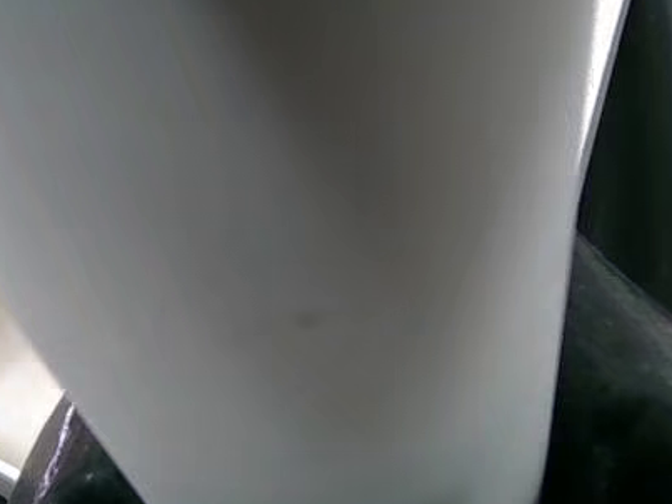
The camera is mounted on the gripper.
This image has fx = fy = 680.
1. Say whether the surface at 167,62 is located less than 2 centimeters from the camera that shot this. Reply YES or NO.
NO.
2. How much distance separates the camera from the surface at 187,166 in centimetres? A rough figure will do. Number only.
5
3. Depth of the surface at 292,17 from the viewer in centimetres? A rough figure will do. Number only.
4
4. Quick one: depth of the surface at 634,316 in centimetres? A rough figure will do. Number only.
7
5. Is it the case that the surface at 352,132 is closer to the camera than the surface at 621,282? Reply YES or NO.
YES.
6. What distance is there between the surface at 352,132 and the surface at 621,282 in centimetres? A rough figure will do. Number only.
4
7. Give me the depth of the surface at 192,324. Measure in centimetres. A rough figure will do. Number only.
5
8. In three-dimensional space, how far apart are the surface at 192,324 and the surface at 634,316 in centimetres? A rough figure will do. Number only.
4
